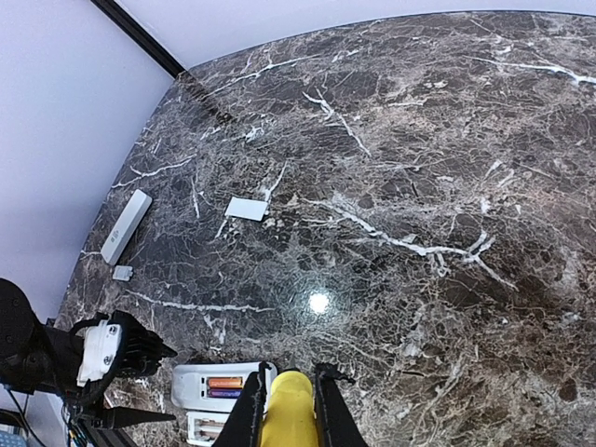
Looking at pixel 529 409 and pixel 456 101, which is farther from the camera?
pixel 456 101

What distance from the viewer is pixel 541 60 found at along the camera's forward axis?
0.843ft

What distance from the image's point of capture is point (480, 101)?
0.281m

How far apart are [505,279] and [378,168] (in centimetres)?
16.5

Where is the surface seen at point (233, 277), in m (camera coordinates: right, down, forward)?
(-0.062, 0.059, 0.349)

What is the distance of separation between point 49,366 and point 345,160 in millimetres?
356

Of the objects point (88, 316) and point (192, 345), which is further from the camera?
point (88, 316)

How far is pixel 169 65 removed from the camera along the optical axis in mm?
747

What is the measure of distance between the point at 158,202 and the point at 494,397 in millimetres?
513

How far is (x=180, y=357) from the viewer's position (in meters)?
0.338

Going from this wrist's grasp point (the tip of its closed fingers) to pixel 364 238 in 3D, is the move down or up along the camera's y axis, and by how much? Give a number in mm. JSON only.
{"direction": "up", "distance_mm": 38}

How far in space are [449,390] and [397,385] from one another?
42 millimetres

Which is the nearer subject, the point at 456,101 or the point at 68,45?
the point at 456,101

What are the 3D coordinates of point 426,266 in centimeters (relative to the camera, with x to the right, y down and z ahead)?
(11.4, 3.5, 24.9)

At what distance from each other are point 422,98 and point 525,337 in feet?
0.880

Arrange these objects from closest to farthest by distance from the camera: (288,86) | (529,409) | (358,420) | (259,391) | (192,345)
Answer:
1. (259,391)
2. (529,409)
3. (358,420)
4. (192,345)
5. (288,86)

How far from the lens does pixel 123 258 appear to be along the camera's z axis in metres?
0.489

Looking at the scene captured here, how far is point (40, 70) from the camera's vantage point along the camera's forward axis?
0.495m

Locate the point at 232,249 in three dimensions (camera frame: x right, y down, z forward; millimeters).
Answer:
(-66, 29, 368)

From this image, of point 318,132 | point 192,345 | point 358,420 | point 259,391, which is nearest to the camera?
point 259,391

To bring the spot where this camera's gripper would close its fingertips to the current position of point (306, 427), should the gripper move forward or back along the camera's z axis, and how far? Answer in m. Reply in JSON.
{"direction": "back", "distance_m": 0.030}

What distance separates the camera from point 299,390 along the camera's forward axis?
81 mm

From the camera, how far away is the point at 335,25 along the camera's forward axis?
0.498 m

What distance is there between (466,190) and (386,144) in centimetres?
10.2

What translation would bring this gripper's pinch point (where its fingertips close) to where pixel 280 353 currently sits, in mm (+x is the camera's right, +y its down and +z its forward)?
(-8, 68, 187)

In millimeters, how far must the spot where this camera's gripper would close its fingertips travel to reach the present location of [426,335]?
172

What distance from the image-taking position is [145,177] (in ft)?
1.864
